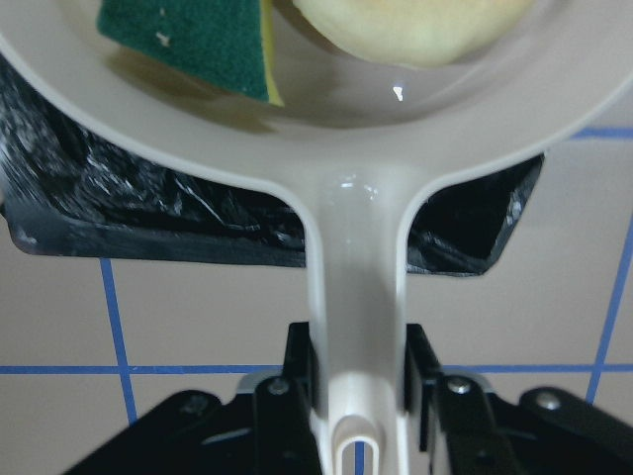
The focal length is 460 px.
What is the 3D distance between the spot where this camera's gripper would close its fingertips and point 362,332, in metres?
0.013

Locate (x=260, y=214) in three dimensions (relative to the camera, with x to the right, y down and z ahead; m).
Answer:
(-0.042, -0.015, 0.303)

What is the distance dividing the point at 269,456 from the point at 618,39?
0.167 meters

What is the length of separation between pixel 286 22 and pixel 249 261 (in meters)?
0.172

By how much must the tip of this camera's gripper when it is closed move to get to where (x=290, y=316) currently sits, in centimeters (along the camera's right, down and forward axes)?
(-4.5, 3.7, 27.9)

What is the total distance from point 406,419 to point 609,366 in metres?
0.418

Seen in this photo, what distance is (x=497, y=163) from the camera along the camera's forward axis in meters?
0.144

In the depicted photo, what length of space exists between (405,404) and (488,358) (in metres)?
0.348

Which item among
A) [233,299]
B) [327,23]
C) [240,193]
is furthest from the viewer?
[233,299]

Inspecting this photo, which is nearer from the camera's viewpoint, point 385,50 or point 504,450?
point 504,450

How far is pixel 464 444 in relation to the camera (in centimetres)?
8.2

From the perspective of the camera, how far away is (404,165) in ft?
0.515

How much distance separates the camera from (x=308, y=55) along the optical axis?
18.8 centimetres

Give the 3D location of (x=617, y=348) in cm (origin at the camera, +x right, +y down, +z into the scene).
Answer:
(29.0, 11.1, 45.6)

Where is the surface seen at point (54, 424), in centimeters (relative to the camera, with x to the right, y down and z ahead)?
(-28.0, 19.4, 47.6)

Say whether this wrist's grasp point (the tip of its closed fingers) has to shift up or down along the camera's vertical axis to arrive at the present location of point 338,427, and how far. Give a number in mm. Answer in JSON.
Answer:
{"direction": "down", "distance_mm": 23}

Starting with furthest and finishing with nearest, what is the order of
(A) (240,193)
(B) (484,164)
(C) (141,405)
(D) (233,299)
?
(C) (141,405) → (D) (233,299) → (A) (240,193) → (B) (484,164)

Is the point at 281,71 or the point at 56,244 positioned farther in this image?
the point at 56,244

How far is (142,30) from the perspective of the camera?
0.169 meters

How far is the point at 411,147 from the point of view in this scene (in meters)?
0.169

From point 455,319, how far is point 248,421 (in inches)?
14.64

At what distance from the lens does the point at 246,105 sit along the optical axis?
18.7 cm

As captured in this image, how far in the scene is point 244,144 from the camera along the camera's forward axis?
0.549 feet

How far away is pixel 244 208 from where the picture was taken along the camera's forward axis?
0.302 m

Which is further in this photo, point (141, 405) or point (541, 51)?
point (141, 405)

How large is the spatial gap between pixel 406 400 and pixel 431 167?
0.075m

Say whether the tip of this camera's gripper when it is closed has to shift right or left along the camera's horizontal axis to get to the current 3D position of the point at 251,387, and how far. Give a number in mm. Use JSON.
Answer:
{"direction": "left", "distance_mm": 29}
